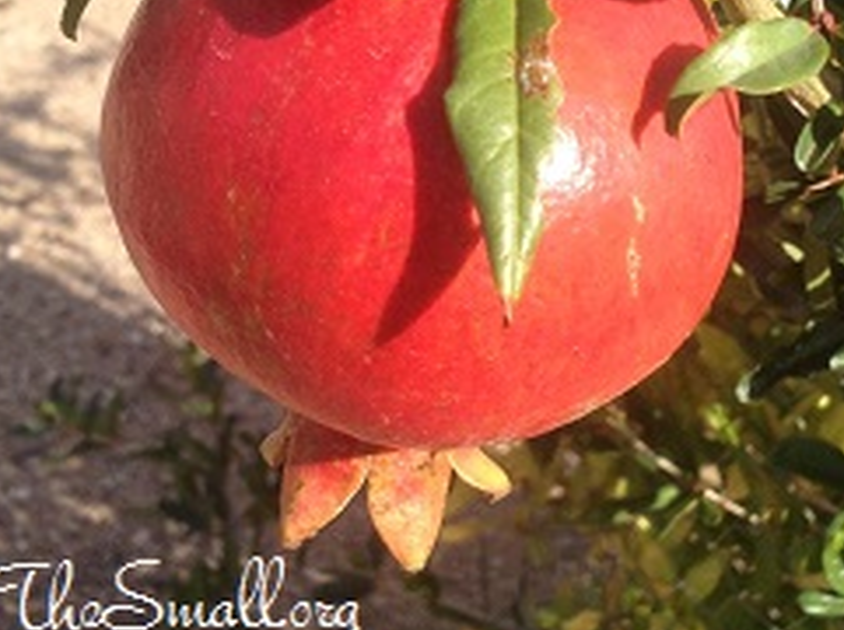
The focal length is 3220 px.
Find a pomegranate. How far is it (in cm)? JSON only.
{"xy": [383, 208], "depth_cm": 42.5}
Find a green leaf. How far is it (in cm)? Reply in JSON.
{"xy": [506, 92], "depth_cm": 41.2}
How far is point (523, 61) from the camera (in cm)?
41.7
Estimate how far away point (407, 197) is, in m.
0.424
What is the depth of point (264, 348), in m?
0.446
